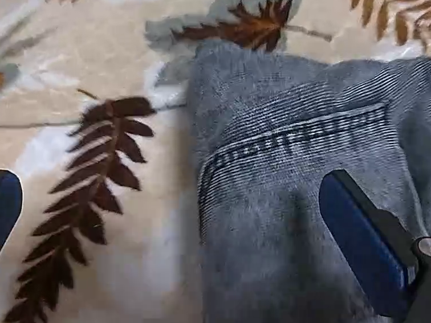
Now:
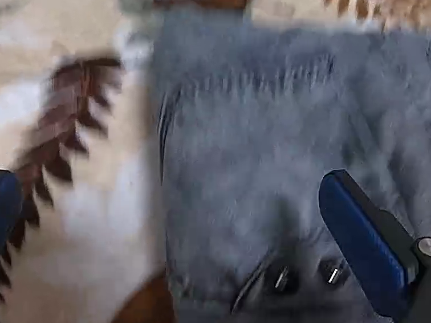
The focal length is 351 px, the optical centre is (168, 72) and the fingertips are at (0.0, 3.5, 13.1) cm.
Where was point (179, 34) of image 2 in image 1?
[215, 70]
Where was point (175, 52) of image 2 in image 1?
[211, 92]
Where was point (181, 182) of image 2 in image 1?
[220, 261]
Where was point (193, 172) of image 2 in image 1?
[233, 250]
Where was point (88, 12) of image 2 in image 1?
[114, 42]
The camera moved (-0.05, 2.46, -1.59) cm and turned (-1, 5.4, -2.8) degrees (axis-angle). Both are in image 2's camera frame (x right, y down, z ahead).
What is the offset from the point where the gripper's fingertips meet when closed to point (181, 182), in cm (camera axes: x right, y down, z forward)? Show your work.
Same point in image 1: (220, 261)
Lens distortion: too large to triangulate
Depth by eye ≈ 15.2 cm
Right of the camera = (x - centre x) * depth / focal length = (181 - 168) * 15.2 / 351 = 0.6 cm
Down from the camera = (y - centre y) * depth / focal length = (182 - 72) * 15.2 / 351 = 4.8 cm
Offset = (right, down, depth) - fingertips = (0.6, 4.8, 15.2) - (0.0, 3.5, 13.1) = (0.6, 1.3, 2.1) cm
Between the fingers? no
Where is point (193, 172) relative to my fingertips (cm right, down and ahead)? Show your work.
Same point in image 1: (233, 250)
Lens distortion: too large to triangulate
Depth by eye ≈ 15.2 cm
Right of the camera ≈ 1.1 cm
Down from the camera ≈ 4.5 cm
Offset = (right, down, depth) - fingertips = (1.1, 4.5, 15.2) - (0.0, 3.5, 13.1) = (1.1, 1.0, 2.1) cm
Between the fingers? no
